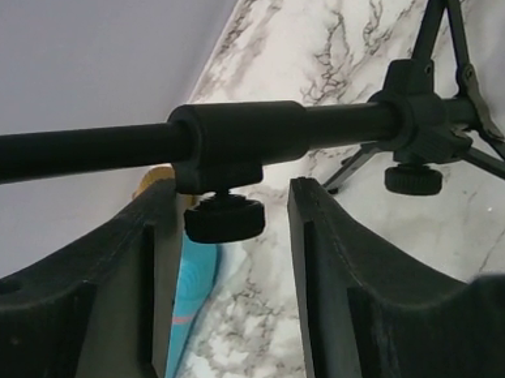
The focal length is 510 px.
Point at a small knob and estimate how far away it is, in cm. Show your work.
Position in the image: (223, 219)
Edge pixels: (184, 217), (264, 217)
Size in pixels = 264 − 184 = 80 px
Real size ≈ 2.1 cm
Depth = focal length × real size / size in pixels = 510 × 2.1 / 80 = 13.4 cm
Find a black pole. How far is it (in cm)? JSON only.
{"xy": [7, 158], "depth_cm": 10.4}
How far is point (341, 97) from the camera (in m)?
0.30
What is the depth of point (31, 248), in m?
0.50
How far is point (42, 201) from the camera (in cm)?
45.1
